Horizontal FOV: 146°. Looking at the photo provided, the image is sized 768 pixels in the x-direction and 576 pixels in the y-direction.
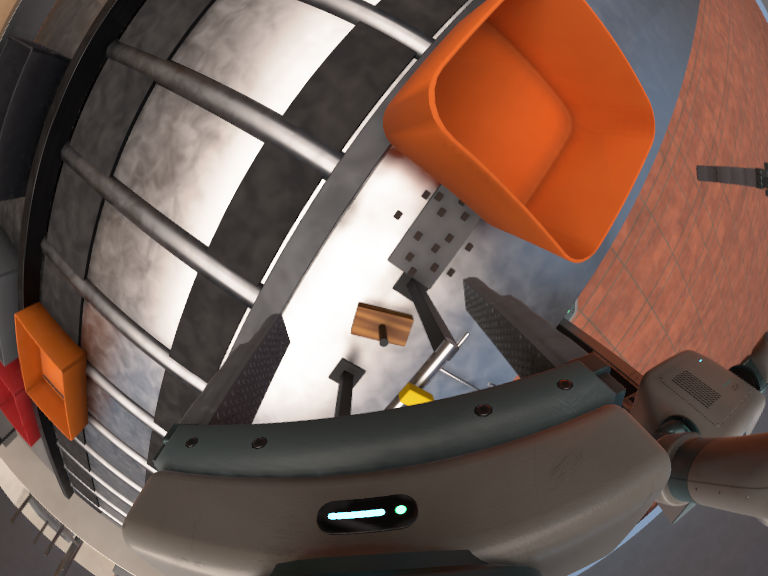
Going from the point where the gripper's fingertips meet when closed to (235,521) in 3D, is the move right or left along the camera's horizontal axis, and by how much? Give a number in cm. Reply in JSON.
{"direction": "left", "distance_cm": 2.3}

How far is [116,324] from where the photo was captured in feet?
1.774

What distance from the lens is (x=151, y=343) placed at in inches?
22.39

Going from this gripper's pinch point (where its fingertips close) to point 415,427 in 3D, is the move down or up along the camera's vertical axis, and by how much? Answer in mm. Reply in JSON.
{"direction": "down", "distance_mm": 17}

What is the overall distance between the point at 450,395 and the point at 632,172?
0.581 metres

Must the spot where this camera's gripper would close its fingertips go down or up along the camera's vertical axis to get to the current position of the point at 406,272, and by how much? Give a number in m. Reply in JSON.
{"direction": "up", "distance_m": 0.045}

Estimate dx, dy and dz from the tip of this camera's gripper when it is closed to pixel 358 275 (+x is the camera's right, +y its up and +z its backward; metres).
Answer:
(-0.041, 0.040, -0.356)

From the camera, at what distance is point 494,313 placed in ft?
0.489

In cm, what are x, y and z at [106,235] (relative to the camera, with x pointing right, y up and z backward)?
(-67.3, 12.7, -50.0)

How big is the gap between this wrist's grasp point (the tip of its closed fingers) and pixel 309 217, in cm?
28.4

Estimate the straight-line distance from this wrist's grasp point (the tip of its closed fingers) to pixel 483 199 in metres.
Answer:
0.241

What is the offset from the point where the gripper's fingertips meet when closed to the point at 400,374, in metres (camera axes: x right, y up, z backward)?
(0.043, -0.170, -0.424)

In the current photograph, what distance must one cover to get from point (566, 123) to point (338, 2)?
1.626 ft

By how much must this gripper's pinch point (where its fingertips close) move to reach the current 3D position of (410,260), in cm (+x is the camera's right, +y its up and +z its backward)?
(5.5, 6.7, -33.5)

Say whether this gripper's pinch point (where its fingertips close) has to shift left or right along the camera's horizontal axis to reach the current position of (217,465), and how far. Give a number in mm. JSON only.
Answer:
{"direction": "left", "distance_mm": 36}

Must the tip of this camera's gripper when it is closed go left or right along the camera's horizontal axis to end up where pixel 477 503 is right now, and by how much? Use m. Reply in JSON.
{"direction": "right", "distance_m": 0.024}

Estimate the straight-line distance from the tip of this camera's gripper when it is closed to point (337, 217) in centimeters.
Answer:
27.3

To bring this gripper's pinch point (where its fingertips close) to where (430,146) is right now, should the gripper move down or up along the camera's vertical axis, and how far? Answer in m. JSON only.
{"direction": "up", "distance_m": 0.168}

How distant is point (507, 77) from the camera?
0.393 meters

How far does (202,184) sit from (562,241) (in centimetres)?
64.0
